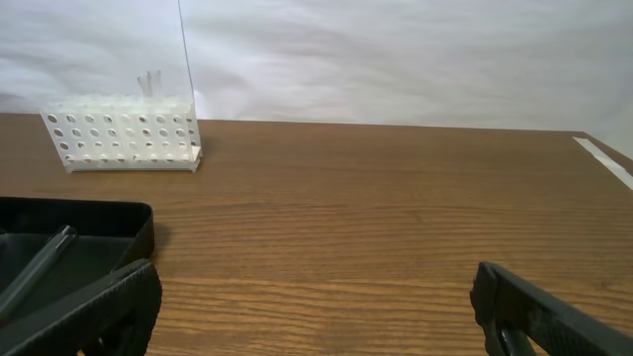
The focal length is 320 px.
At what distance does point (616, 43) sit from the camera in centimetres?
55.8

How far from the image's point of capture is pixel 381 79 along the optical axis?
587 millimetres

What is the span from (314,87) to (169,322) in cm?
45.4

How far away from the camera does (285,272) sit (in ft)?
1.029

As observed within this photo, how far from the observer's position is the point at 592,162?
1.743 ft

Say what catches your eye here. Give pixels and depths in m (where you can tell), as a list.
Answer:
- tray (110, 222): 0.333 m
- pale strip (605, 159): 0.539 m
- rack (124, 133): 0.431 m
- clear tube (39, 266)

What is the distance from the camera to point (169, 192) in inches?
16.46

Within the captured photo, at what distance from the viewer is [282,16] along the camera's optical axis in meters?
0.530

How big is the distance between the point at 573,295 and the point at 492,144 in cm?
33.0

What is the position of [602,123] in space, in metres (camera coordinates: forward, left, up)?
(0.637, -0.570, 0.115)

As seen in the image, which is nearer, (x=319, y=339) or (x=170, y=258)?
(x=319, y=339)

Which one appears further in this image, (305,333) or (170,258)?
(170,258)

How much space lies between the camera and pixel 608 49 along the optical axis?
22.20 inches

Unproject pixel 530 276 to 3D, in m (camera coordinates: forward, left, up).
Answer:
(0.320, -0.215, -0.095)

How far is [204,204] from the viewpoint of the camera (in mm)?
398

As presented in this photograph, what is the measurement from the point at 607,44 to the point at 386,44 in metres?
0.385

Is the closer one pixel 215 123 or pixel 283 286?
pixel 283 286

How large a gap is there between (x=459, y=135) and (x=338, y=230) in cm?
36.2
